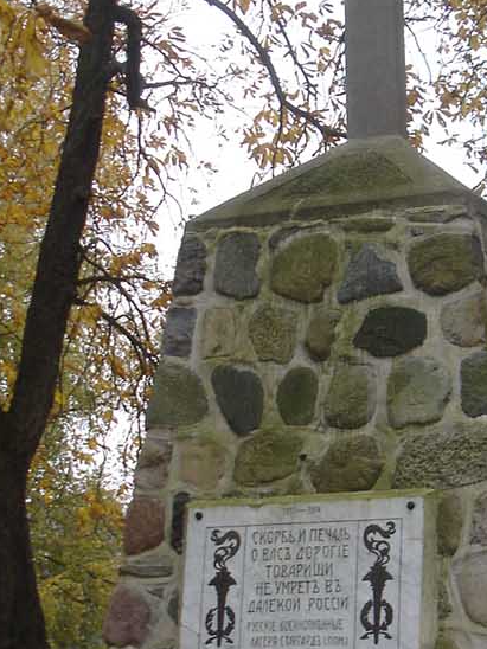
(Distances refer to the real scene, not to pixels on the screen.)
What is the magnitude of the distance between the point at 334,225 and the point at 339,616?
138cm

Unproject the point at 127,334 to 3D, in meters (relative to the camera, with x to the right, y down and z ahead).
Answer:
(-0.80, 0.07, 10.53)

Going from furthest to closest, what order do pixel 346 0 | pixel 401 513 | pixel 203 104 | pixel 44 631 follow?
pixel 203 104 > pixel 44 631 > pixel 346 0 > pixel 401 513

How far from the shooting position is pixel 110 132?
36.4 feet

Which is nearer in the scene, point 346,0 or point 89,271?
point 346,0

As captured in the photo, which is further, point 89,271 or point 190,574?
point 89,271

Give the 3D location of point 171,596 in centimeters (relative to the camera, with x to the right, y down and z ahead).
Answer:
(-25, 93, 516)

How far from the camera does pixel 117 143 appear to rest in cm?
1133

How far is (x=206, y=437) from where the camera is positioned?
5296mm

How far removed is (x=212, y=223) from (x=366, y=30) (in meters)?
0.92

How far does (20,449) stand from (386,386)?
173 inches

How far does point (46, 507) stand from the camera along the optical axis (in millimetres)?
21182

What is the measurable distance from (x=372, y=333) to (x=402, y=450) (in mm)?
433

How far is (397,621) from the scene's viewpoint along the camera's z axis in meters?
4.67

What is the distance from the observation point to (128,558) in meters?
5.28

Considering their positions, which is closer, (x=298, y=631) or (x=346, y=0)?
(x=298, y=631)

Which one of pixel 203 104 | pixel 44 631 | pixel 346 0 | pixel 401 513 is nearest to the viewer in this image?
pixel 401 513

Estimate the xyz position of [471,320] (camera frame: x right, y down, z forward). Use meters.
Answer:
(0.75, -0.01, 4.92)

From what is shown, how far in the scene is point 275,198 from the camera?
18.1 feet

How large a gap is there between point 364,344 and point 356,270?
270mm

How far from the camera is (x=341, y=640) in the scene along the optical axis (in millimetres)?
4756

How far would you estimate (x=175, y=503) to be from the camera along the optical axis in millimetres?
5275

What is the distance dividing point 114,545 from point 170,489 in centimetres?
1621
